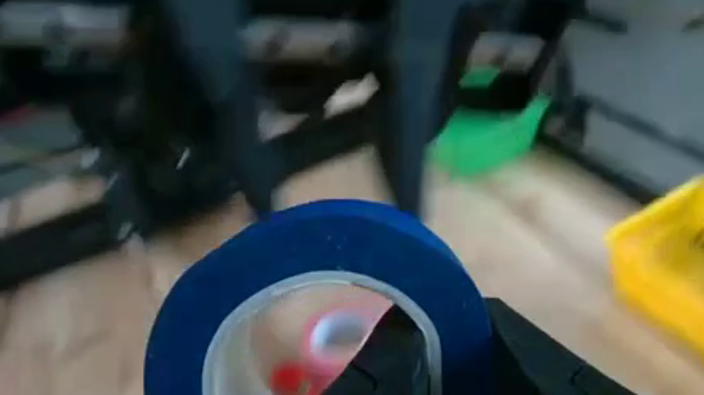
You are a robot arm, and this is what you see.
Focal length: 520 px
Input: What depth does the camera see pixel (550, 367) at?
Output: It's 0.069 meters away.
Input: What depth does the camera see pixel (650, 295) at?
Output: It's 0.332 meters away.
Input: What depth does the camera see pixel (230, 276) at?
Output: It's 0.083 meters away.
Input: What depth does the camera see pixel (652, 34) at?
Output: It's 2.770 meters away.
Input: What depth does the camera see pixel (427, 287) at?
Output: It's 0.081 meters away.
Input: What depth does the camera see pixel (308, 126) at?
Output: It's 0.649 meters away.
